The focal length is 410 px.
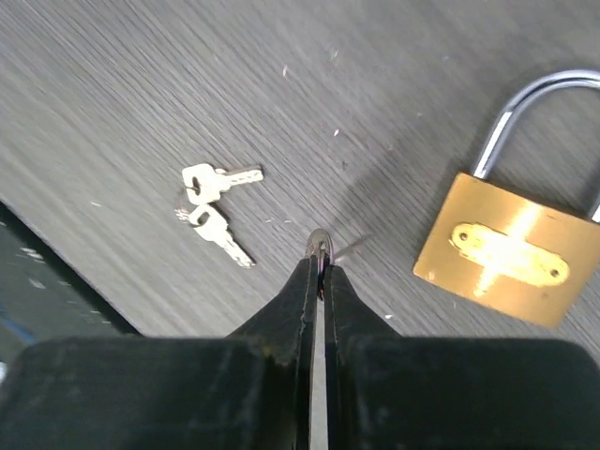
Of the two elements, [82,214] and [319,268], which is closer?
[319,268]

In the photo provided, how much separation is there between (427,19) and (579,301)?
140 mm

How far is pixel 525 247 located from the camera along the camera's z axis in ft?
0.515

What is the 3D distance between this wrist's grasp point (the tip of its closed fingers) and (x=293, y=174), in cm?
6.1

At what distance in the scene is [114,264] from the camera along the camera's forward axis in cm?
24.2

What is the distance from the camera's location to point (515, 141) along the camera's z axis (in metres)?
0.161

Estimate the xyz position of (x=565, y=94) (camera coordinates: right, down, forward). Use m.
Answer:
(0.104, -0.051, 0.150)

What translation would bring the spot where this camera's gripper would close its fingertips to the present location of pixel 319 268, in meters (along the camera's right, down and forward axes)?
(-0.001, -0.003, -0.014)

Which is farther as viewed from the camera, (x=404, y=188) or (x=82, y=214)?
(x=82, y=214)

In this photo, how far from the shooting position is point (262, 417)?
4.4cm

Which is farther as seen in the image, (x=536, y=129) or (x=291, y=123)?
(x=291, y=123)

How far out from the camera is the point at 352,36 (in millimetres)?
165

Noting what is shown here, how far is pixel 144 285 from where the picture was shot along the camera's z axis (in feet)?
0.793

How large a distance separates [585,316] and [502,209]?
7.3 cm

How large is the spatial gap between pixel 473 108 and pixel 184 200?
0.476 ft

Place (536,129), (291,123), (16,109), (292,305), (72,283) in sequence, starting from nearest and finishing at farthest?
(292,305), (536,129), (291,123), (16,109), (72,283)

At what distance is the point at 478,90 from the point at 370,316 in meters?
0.115

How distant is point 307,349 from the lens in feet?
0.252

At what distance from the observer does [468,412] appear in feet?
0.098

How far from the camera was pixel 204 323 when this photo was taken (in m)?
0.239

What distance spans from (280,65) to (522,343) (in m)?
0.167

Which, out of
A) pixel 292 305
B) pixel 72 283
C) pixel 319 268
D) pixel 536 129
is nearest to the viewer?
pixel 292 305

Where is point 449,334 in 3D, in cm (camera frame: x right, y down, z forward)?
(7.5, 5.5, 19.8)

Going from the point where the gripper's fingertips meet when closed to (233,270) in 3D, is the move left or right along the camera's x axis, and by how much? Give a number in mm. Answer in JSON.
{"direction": "left", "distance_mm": 43}

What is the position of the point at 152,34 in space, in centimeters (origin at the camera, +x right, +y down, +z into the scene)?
(-6.7, -8.7, 18.9)

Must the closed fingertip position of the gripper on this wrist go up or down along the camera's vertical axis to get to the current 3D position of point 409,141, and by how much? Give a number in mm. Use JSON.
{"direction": "up", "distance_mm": 54}

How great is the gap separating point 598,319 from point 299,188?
0.495 feet
